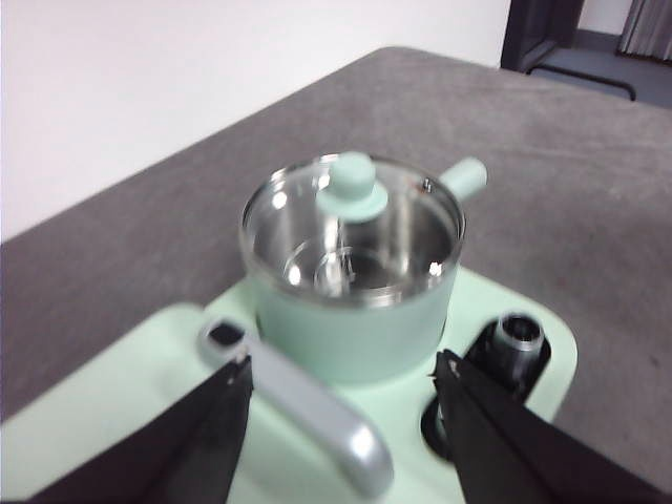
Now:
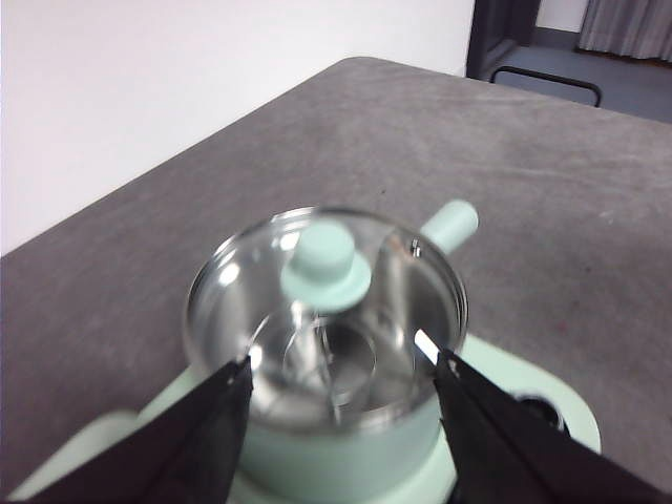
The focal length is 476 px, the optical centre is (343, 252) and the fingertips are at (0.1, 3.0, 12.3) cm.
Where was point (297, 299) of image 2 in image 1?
[328, 224]
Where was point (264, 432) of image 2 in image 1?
[296, 301]
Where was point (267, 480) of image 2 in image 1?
[295, 353]
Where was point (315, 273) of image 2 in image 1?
[343, 190]
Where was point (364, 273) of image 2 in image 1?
[382, 196]
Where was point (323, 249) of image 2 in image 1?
[351, 169]
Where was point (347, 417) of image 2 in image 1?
[359, 290]
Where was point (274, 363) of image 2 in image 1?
[308, 281]
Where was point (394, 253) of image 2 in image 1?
[408, 192]
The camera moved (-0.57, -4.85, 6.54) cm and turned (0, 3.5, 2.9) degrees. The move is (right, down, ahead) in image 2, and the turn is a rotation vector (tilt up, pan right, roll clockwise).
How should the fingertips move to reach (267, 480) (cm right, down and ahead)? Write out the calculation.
In image 1: (295, 353)
Lens distortion: small
With the camera's turn undone = (295, 353) rotated by (0, -3.5, -2.9) degrees = (271, 357)
Parallax in y = 357 − 480 = -123 px
Pixels from centre = 357 − 252 = 105 px
Depth = (focal length × move down − pixels from centre × move ahead) / parallax = (476 × (-4.85) − 105 × 6.54) / (-123) = (-2308.6 − 686.7) / (-123) = -2995.3 / (-123) = 24.4 cm
Right of the camera = (x − centre x) × depth / focal length = (267 − 343) × 24.4 / 476 = -3.9 cm
Down from the camera = (y − centre y) × depth / focal length = (480 − 252) × 24.4 / 476 = 11.7 cm
Offset = (right, down, depth) − fingertips = (-3.9, 11.7, 24.4) − (0.1, 3.0, 12.3) = (-4.0, 8.7, 12.1) cm
Is that point where the fingertips would close? no
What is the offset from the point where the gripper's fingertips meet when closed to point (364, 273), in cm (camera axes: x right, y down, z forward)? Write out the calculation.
In image 1: (382, 196)
Lens distortion: small
With the camera's turn undone = (382, 196) rotated by (0, -3.5, -2.9) degrees = (350, 195)
Parallax in y = 195 − 273 = -78 px
Pixels from centre = 195 − 252 = -57 px
Depth = (focal length × move down − pixels from centre × move ahead) / parallax = (476 × (-4.85) − (-57) × 6.54) / (-78) = (-2308.6 − (-372.78)) / (-78) = -1935.82 / (-78) = 24.8 cm
Right of the camera = (x − centre x) × depth / focal length = (364 − 343) × 24.8 / 476 = 1.1 cm
Down from the camera = (y − centre y) × depth / focal length = (273 − 252) × 24.8 / 476 = 1.1 cm
Offset = (right, down, depth) − fingertips = (1.1, 1.1, 24.8) − (0.1, 3.0, 12.3) = (1.0, -1.9, 12.5) cm
Is that point where the fingertips would close? no
